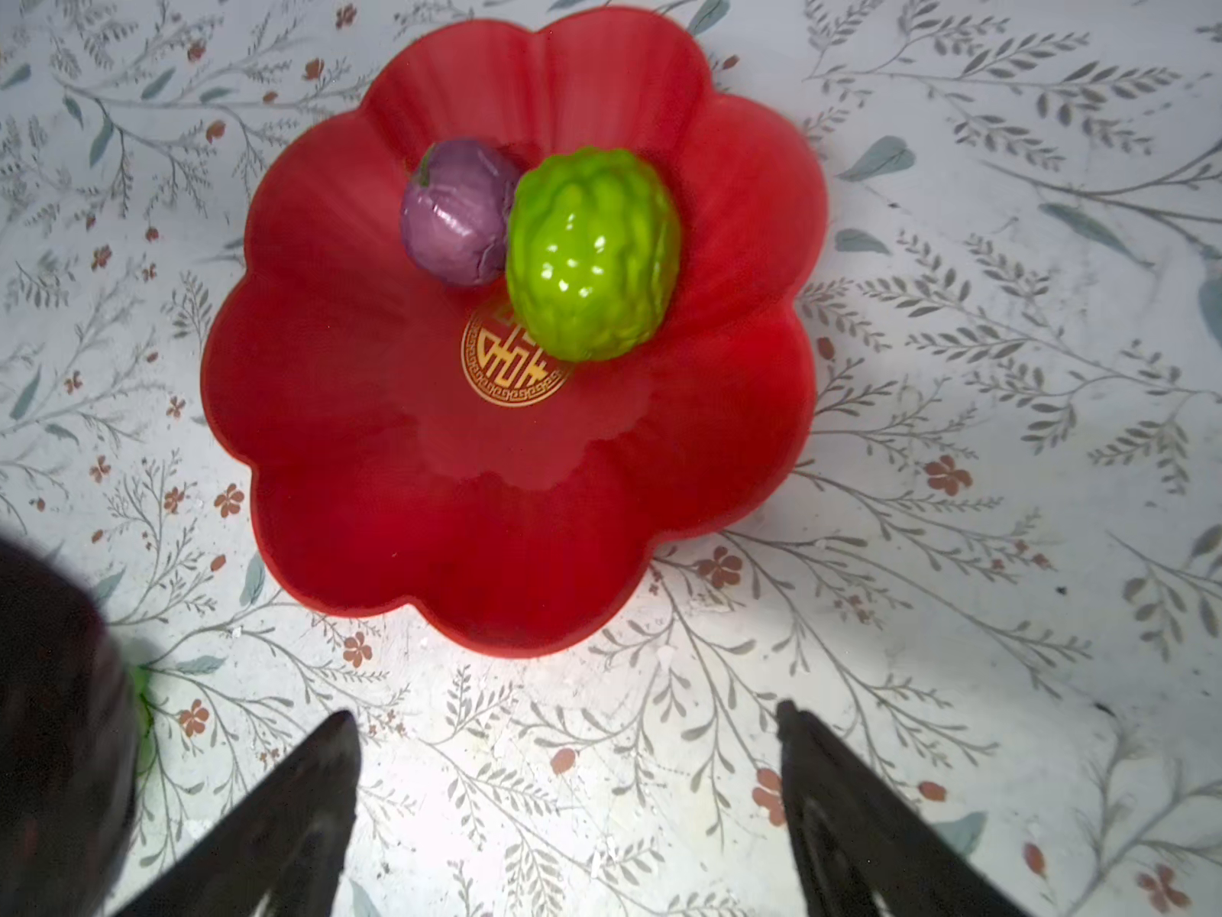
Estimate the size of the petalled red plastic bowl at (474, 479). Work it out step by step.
Real span ≈ 24.3 cm
Edges: (254, 529), (784, 120)
Span in the image = √((784 − 254)² + (529 − 120)²) = 669 px
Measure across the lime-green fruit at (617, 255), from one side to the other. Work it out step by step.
Real span ≈ 6.2 cm
Edges: (508, 250), (678, 259)
Span in the image = √((678 − 508)² + (259 − 250)²) = 170 px
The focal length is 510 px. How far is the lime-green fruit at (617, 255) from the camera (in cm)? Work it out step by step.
Distance from the camera = focal length × real span / span in the image = 510 × 6.2 / 170 = 18.6 cm
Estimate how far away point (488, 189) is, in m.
0.212
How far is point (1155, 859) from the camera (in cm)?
15.8
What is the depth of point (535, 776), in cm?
20.3
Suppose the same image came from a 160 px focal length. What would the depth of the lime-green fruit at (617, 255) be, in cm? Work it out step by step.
Distance from the camera = focal length × real span / span in the image = 160 × 6.2 / 170 = 5.8 cm
